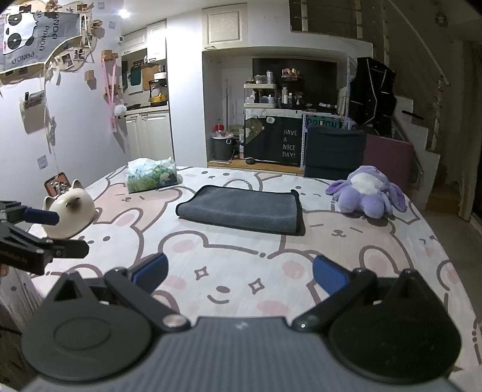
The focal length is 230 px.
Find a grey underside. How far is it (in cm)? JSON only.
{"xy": [231, 207], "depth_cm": 57.6}
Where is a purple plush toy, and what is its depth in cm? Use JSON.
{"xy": [367, 191], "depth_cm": 53.1}
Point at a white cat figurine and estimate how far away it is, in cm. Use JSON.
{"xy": [74, 206], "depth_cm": 47.2}
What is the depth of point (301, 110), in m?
2.001
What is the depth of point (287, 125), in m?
2.140
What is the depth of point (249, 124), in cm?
226.3
